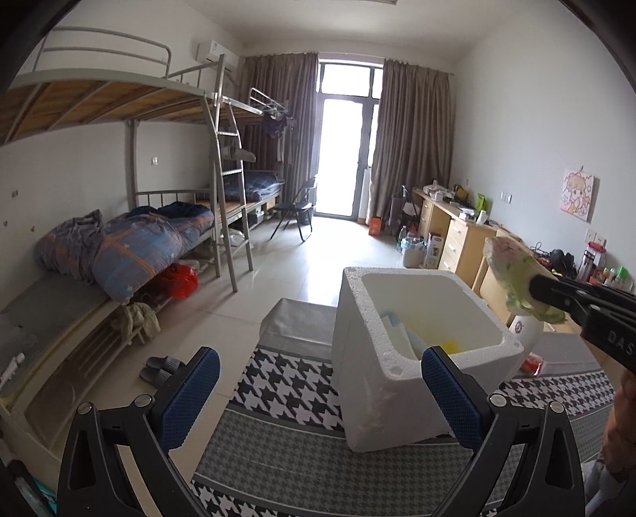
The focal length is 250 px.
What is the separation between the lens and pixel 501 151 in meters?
1.716

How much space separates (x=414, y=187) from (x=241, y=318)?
307.6cm

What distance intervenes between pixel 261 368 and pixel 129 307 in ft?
4.365

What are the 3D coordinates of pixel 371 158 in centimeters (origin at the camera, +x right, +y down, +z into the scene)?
(78.3, -179.5, 336.3)

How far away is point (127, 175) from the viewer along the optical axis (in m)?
1.595

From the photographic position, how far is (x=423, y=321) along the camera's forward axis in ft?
1.104

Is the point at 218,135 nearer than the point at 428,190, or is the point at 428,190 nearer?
the point at 218,135

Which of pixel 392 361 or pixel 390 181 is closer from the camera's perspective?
pixel 392 361

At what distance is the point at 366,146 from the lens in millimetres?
3307

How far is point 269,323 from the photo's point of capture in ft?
1.471

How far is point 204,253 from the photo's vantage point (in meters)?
2.108

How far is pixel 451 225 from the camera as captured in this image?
1.865m

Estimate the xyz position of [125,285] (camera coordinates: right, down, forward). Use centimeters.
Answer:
(-83.3, 3.7, 80.9)

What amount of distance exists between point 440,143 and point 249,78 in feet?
10.343

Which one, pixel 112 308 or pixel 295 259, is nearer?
pixel 112 308

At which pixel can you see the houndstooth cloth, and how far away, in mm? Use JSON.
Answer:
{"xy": [289, 381], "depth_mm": 334}

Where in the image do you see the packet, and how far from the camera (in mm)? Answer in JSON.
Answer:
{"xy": [512, 274], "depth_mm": 149}

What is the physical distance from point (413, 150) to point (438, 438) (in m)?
3.733

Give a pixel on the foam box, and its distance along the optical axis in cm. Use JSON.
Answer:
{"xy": [381, 397], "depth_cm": 17.6}

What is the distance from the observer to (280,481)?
0.652 feet
